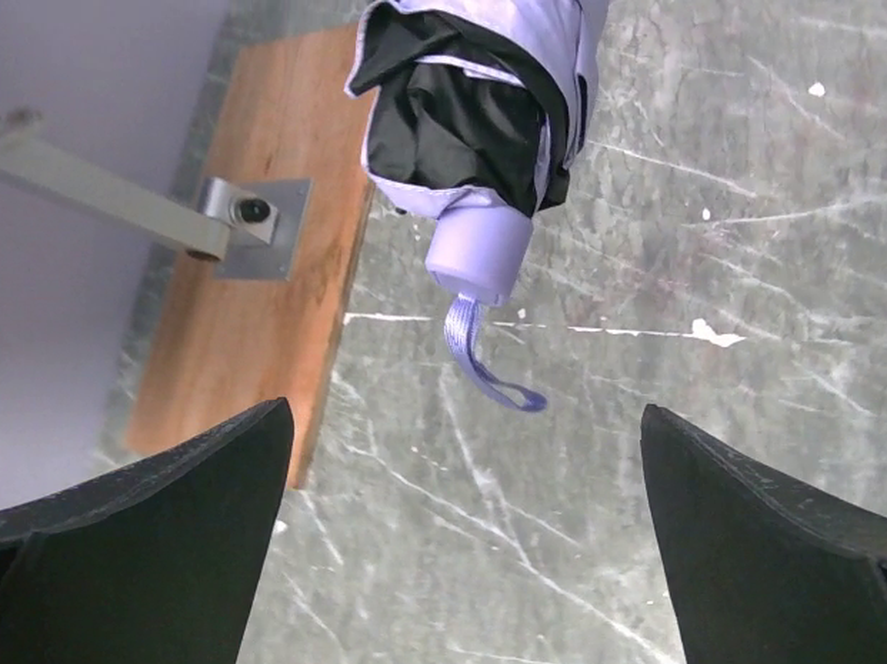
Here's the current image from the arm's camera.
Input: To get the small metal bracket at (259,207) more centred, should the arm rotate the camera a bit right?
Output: no
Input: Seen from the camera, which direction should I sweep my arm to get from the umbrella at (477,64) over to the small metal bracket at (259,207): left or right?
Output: left
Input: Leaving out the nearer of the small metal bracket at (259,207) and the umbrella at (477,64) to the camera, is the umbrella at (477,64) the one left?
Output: no
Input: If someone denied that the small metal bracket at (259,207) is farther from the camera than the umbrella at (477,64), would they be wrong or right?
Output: wrong
